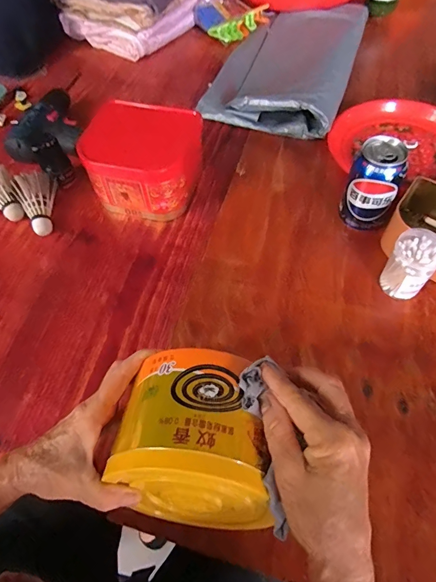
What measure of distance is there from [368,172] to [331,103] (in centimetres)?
23.7

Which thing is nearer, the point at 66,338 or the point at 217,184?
the point at 66,338

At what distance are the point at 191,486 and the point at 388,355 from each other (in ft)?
0.891

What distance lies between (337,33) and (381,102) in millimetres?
253

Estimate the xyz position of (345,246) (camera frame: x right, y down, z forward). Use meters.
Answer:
(0.175, -0.061, 0.522)

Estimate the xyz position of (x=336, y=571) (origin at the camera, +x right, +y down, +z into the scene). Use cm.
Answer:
(6.8, 16.0, 21.6)

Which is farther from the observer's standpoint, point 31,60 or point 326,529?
point 31,60

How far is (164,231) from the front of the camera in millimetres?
553

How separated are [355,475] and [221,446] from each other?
0.086 m

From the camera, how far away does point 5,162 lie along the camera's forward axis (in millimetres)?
647

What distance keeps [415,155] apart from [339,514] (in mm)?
577

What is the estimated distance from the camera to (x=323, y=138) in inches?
24.87

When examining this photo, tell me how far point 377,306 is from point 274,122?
36.6cm

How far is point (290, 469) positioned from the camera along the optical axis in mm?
243

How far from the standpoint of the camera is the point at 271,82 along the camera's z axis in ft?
2.338

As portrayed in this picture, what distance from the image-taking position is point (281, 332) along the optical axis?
1.477 feet

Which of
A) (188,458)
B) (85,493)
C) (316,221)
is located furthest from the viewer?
(316,221)

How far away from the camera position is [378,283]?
485 millimetres

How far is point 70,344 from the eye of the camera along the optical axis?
0.466 metres

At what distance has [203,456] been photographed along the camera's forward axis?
0.824 ft

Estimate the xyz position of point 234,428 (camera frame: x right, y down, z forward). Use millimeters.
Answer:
(12, 97, 266)

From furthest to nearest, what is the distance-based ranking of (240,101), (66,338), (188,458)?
1. (240,101)
2. (66,338)
3. (188,458)

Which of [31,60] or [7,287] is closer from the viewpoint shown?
[7,287]
